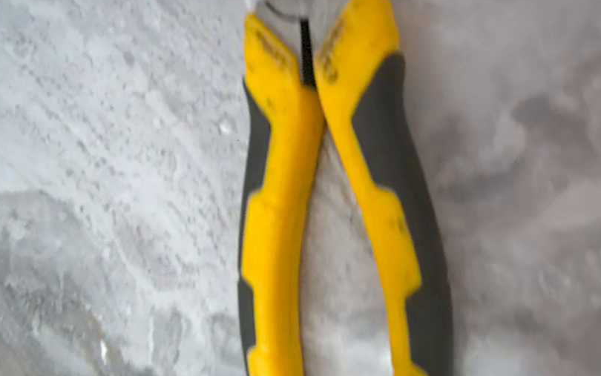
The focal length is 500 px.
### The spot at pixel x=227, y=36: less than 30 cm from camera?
yes

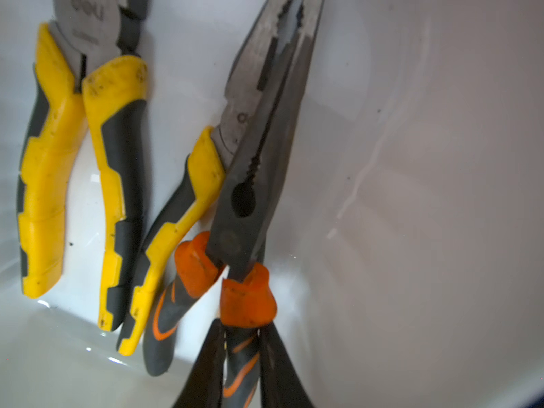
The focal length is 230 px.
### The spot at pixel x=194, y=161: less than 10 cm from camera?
yes

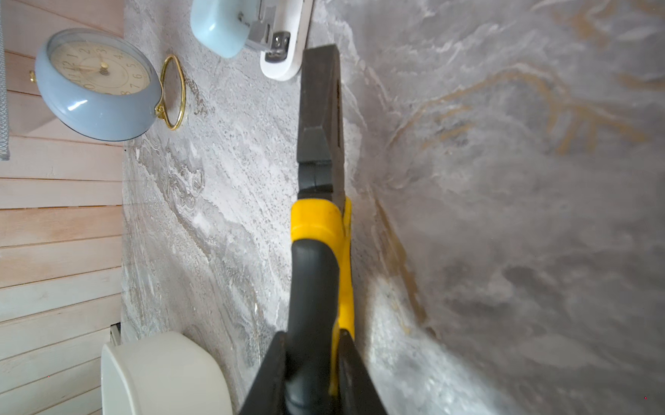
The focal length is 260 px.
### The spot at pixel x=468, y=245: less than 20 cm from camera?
yes

